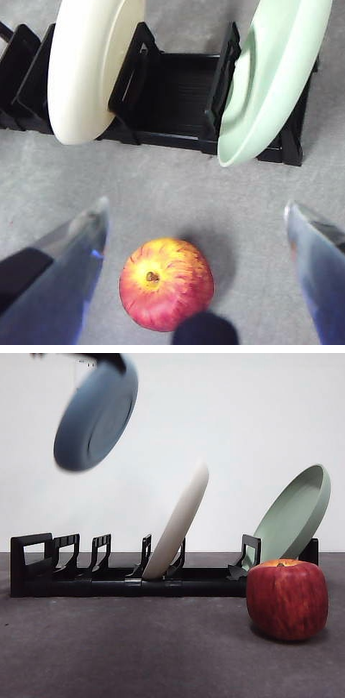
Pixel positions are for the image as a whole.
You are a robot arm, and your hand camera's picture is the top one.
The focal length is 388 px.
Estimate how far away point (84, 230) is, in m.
0.105
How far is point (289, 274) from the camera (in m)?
0.327
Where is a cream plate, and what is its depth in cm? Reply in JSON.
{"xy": [93, 38], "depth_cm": 29.5}
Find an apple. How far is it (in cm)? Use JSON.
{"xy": [167, 283], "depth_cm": 29.4}
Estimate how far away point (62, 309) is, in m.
0.095
